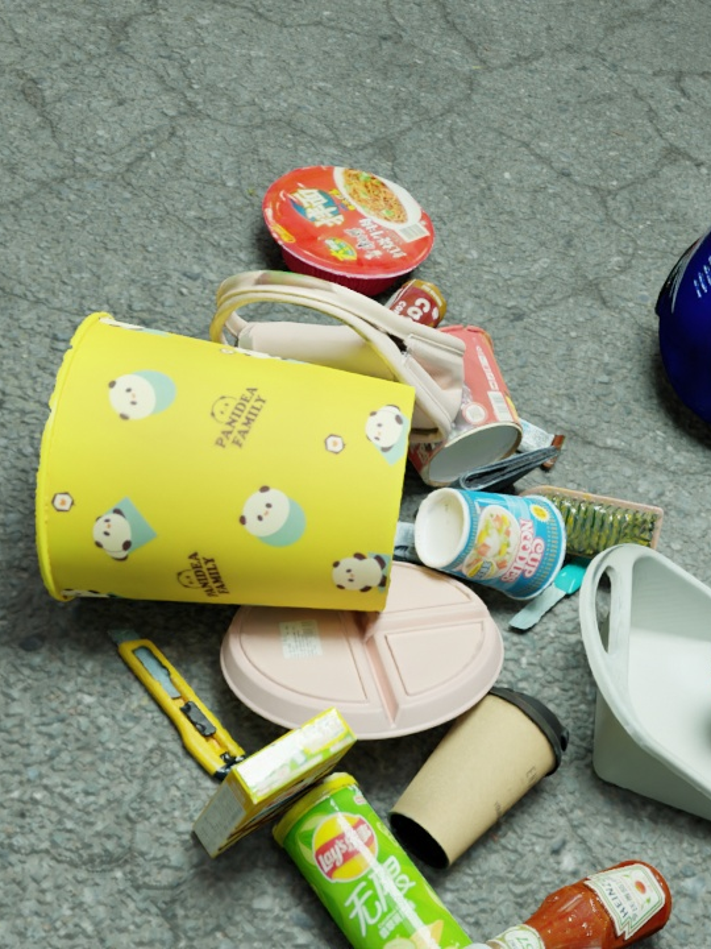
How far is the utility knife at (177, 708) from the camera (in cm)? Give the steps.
Opposite edges: (114, 630), (229, 770)
Physical size across the view ≈ 14.3 cm
Size in pixels = √((229 − 114)² + (770 − 630)²) = 181 px
Focal length ≈ 1210 px
Depth = focal length × physical size / size in pixels = 1210 × 14.3 / 181 = 95.6 cm
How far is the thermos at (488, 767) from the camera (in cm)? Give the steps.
Opposite edges: (400, 843), (546, 707)
Physical size across the view ≈ 15.6 cm
Size in pixels = √((546 − 400)² + (843 − 707)²) = 200 px
Depth = focal length × physical size / size in pixels = 1210 × 15.6 / 200 = 94.4 cm
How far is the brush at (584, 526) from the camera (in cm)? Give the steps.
Opposite edges: (521, 494), (662, 521)
Physical size across the view ≈ 13.7 cm
Size in pixels = √((662 − 521)² + (521 − 494)²) = 144 px
Depth = focal length × physical size / size in pixels = 1210 × 13.7 / 144 = 115.1 cm
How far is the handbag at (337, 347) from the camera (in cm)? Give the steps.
Opposite edges: (218, 286), (461, 405)
Physical size across the view ≈ 22.9 cm
Size in pixels = √((461 − 218)² + (405 − 286)²) = 271 px
Depth = focal length × physical size / size in pixels = 1210 × 22.9 / 271 = 102.2 cm
